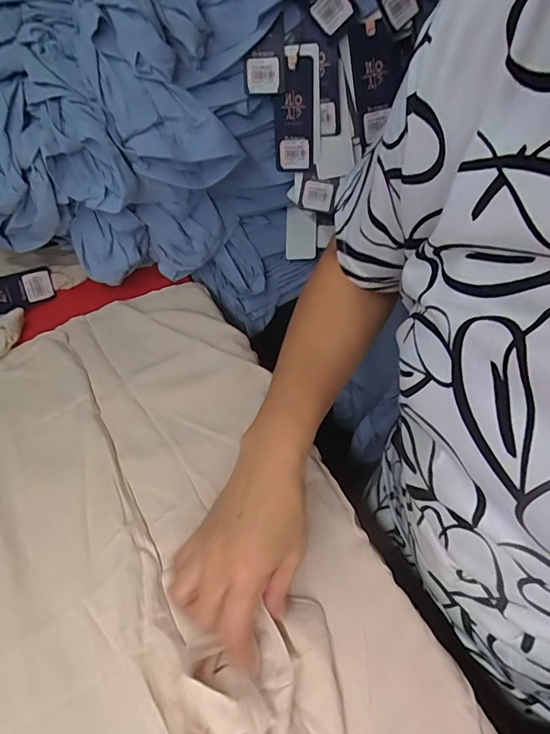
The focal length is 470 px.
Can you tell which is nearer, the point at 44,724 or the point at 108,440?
the point at 44,724

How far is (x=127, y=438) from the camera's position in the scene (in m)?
0.471

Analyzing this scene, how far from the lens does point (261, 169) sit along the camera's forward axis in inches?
23.88

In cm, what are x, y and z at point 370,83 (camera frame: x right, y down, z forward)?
(10.4, -30.9, 50.8)

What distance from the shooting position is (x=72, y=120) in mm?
466

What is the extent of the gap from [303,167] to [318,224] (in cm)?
12.6

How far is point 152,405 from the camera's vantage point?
0.486 metres

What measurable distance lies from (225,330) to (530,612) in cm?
40.0

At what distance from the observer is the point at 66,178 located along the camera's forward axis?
488 mm

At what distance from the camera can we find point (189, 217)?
1.892 feet

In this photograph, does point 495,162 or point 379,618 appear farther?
point 379,618

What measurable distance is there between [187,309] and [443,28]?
42.1 cm

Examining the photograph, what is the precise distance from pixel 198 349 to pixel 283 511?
10.31 inches

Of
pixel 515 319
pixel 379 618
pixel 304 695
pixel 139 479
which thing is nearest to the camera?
pixel 515 319

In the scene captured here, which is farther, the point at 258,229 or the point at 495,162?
the point at 258,229

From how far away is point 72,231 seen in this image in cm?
54.6

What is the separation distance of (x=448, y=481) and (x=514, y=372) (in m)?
0.106

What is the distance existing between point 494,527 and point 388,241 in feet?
0.618

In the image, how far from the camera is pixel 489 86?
203mm

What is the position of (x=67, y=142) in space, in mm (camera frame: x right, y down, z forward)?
(-209, -225, 468)

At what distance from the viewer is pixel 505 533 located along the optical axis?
0.803 feet

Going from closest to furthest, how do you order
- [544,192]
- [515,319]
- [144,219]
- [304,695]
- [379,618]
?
[544,192], [515,319], [304,695], [379,618], [144,219]

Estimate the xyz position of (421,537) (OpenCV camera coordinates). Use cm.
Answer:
(11.3, 13.2, 36.1)
